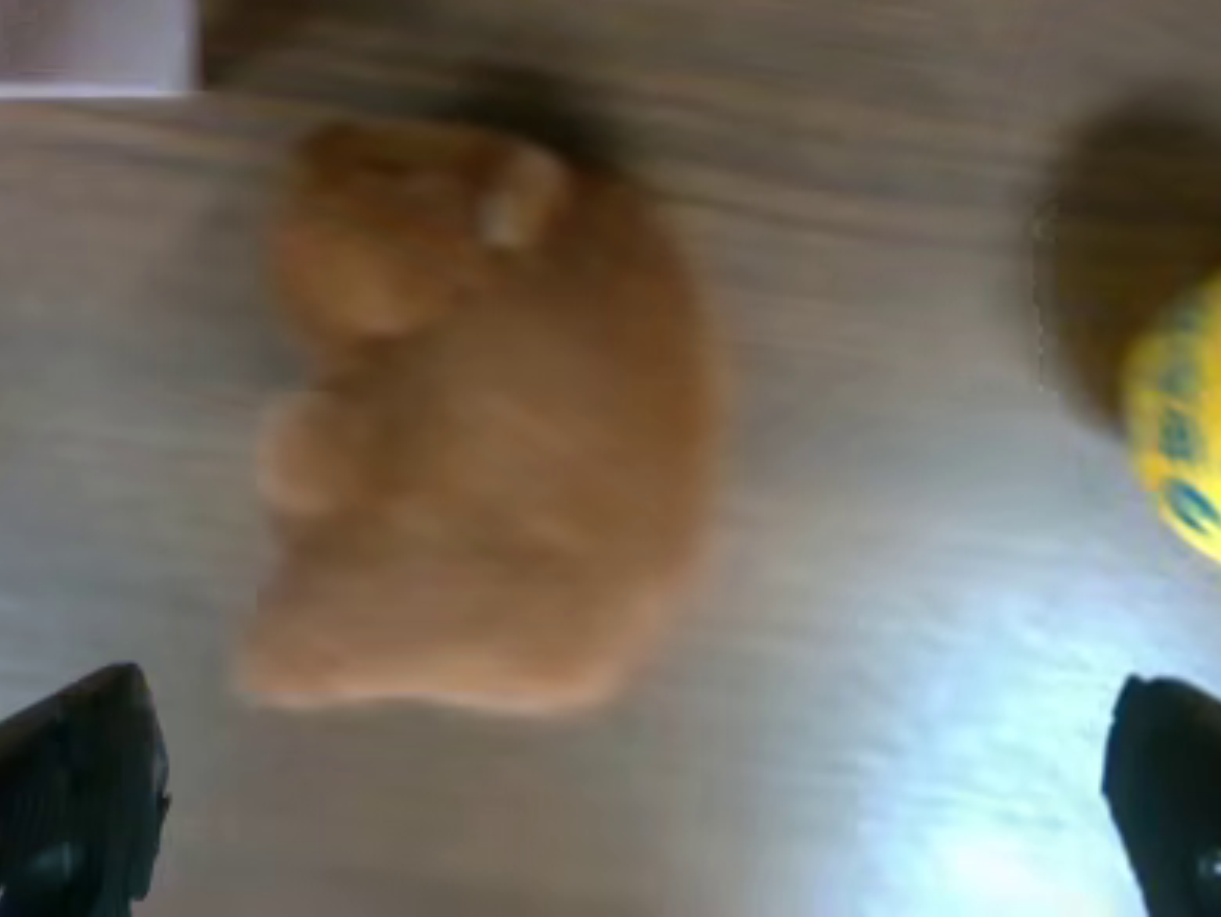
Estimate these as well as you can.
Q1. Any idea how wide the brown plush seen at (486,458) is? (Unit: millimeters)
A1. Something like 80 mm.

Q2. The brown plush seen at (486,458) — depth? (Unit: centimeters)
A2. Looks like 17.1 cm.

